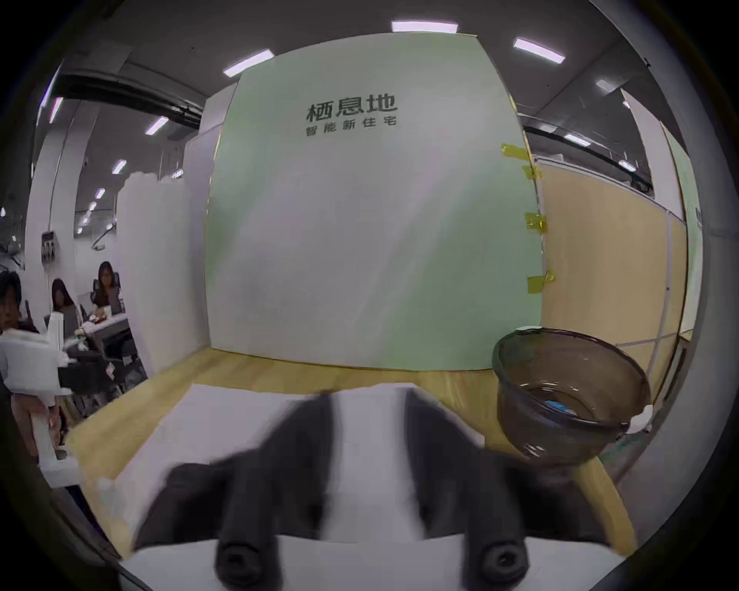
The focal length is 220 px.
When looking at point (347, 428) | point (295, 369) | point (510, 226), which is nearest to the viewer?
point (347, 428)

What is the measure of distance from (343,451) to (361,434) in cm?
5.2

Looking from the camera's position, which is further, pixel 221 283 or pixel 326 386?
pixel 221 283

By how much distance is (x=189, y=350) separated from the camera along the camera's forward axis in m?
0.65

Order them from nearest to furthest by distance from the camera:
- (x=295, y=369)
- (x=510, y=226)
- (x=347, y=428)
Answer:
(x=347, y=428) < (x=510, y=226) < (x=295, y=369)

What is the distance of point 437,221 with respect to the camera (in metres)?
0.55

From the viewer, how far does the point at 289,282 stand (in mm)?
631

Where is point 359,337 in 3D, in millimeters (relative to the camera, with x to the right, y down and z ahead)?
(-28, 117, 615)

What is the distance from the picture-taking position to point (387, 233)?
1.893 feet

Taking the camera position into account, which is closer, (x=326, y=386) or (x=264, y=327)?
(x=326, y=386)

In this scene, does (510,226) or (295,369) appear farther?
(295,369)

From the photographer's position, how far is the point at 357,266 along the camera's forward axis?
0.60 m

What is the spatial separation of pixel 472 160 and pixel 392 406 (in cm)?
68.6

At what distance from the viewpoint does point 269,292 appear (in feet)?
2.12

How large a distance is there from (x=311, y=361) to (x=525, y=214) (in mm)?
789

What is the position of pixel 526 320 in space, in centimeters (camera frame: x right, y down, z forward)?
(46.1, 7.1, 53.7)

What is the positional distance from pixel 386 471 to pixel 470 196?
0.67 metres

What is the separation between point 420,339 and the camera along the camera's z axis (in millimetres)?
590

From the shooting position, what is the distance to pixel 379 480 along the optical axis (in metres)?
0.26

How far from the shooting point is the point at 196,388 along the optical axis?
18.19 inches

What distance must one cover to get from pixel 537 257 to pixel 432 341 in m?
0.40

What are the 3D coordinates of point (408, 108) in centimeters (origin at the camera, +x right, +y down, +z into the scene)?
(12.3, -60.3, 52.7)

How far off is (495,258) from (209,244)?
0.96m
